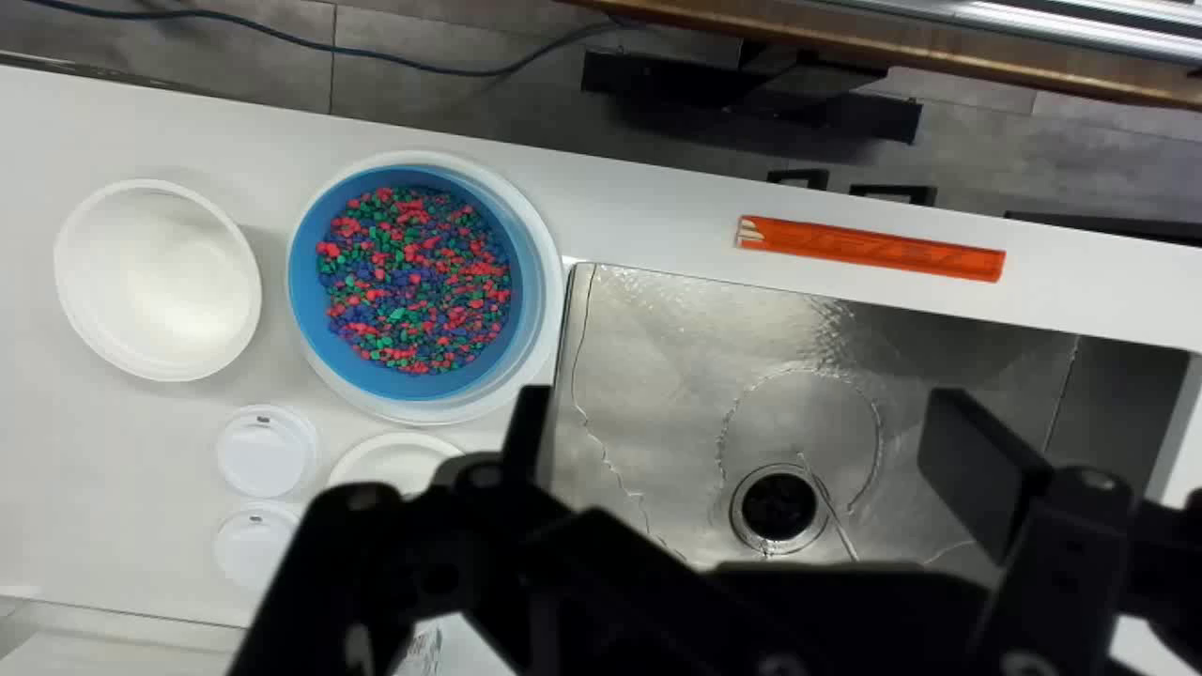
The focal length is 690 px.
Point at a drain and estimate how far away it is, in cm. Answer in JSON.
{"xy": [778, 508], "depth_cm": 81.0}
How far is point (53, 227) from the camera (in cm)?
57.6
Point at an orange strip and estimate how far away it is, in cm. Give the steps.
Position in the image: (873, 251)
Edges: (737, 229), (1003, 268)
Apparent span = √((1003 − 737)² + (268 − 229)²) = 269 px
Actual span ≈ 22.6 cm
Distance = focal length × actual span ÷ apparent span = 690 × 22.6 ÷ 269 = 58.0 cm
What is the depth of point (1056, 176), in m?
1.425
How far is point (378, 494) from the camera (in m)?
0.109
